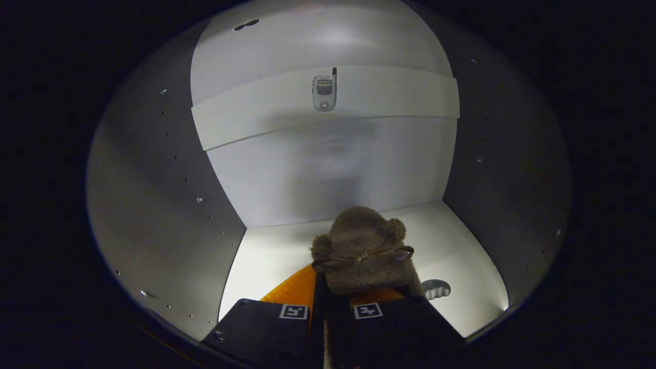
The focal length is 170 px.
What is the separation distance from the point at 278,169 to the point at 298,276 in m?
0.145

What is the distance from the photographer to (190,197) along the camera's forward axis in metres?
0.143

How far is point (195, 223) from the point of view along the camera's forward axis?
14.2 centimetres

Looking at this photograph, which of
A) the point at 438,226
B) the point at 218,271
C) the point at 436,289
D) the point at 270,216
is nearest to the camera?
the point at 436,289

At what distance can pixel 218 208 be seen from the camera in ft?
0.644

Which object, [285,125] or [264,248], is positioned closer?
[285,125]

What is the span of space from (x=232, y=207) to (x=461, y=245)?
34.5 centimetres

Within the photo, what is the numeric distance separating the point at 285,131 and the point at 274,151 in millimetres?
31

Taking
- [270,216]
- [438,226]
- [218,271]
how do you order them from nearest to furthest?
[218,271], [438,226], [270,216]

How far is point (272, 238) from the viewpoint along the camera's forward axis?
0.782ft

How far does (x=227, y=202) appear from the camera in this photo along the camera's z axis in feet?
0.724

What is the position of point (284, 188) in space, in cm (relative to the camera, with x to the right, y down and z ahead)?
(-6.4, -0.4, 21.9)

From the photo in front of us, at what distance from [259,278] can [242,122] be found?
0.221 m

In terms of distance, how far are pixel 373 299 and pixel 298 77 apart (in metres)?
0.224

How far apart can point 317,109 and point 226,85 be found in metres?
0.118

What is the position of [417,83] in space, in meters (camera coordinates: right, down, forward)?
(0.100, -0.145, 0.139)

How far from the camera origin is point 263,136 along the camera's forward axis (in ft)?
0.566

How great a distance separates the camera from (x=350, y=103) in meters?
0.158

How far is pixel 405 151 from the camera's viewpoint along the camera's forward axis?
0.196 m

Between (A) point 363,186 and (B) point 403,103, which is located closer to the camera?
(B) point 403,103

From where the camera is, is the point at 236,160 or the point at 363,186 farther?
the point at 363,186

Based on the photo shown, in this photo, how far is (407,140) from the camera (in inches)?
7.33

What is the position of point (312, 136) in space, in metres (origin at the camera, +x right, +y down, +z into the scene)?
(-0.022, -0.071, 0.178)
